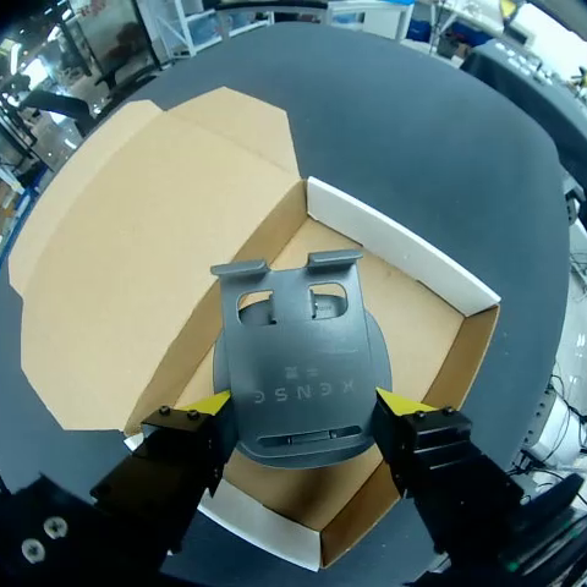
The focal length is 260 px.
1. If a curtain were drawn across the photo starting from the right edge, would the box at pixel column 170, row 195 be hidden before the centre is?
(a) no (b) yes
(a) no
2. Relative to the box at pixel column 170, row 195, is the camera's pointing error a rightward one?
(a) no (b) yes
(b) yes
